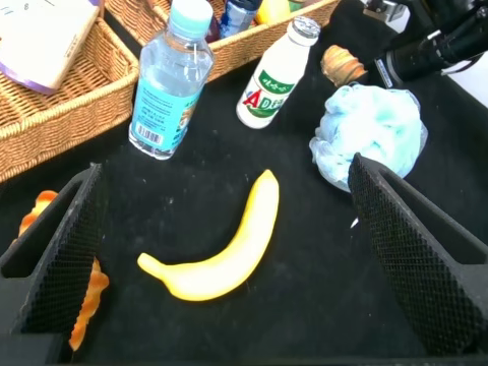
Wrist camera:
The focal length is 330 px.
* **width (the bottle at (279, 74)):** 49 mm
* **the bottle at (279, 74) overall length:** 142 mm
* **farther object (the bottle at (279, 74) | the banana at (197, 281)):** the bottle
